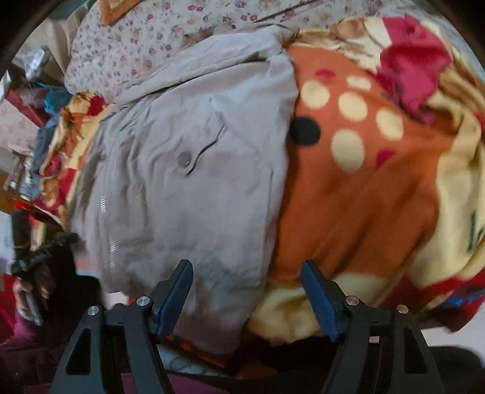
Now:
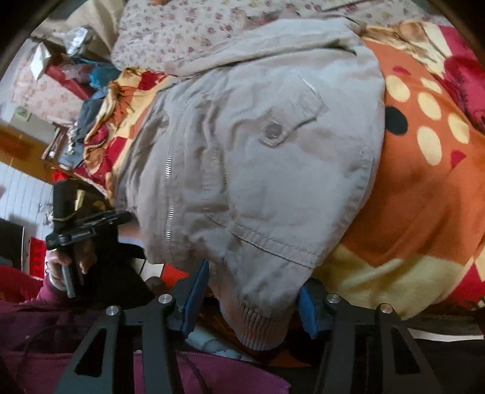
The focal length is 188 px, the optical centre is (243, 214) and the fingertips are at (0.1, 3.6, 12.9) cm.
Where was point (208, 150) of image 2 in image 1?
[131, 187]
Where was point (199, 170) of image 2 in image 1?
[126, 207]
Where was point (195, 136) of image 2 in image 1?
[120, 175]
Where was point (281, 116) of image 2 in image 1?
[189, 144]
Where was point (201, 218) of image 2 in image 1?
[132, 252]
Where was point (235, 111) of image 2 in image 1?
[155, 144]
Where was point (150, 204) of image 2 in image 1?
[95, 240]
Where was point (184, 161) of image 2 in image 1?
[113, 200]
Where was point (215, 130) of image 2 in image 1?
[137, 166]
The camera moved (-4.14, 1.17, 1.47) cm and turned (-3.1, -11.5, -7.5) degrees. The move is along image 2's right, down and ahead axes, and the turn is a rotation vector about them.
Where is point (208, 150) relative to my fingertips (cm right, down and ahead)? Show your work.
Match in image 1: (131, 187)
Lens distortion: too large to triangulate
Estimated depth ≈ 17.2 cm
Right of the camera ≈ -3.4 cm
Down from the camera ≈ -6.2 cm
From the fingertips = (right, down, depth) − fingertips = (-3.4, -6.2, 17.2) − (0.1, 3.6, 12.9) = (-3.5, -9.8, 4.3) cm
Between the fingers? no
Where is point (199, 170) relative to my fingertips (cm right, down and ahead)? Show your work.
Match in image 1: (126, 207)
Lens distortion: too large to triangulate
Estimated depth ≈ 17.2 cm
Right of the camera ≈ -4.3 cm
Down from the camera ≈ -4.2 cm
From the fingertips = (right, down, depth) − fingertips = (-4.3, -4.2, 17.2) − (0.1, 3.6, 12.9) = (-4.4, -7.8, 4.3) cm
Between the fingers? no
